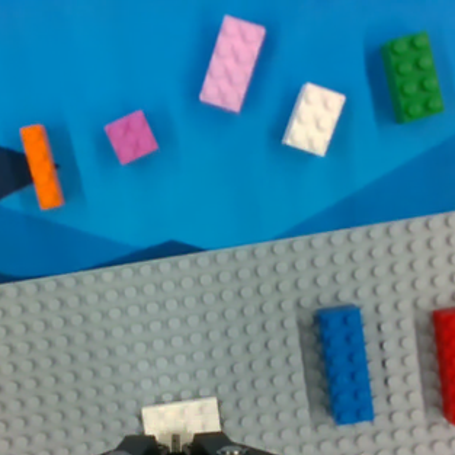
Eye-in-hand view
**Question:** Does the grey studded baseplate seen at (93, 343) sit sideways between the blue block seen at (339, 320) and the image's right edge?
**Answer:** no

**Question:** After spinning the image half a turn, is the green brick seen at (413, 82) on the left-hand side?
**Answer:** yes

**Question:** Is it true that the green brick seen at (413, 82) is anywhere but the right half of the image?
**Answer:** no

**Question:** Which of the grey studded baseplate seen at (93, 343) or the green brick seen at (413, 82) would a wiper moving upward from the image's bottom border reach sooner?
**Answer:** the grey studded baseplate

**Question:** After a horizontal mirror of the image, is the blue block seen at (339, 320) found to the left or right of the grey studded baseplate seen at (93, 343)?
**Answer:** left

